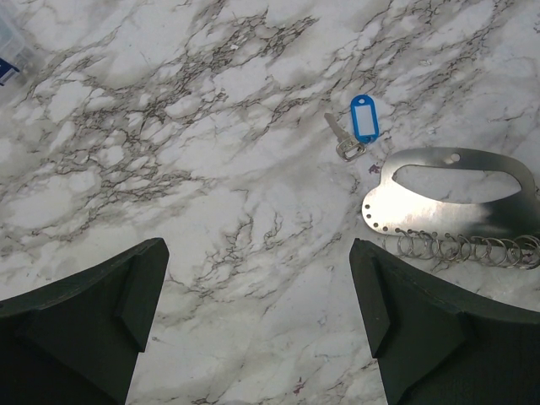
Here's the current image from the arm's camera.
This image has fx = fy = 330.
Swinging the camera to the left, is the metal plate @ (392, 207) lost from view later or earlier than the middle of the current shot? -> earlier
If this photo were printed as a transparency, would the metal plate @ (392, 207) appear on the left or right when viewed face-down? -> left
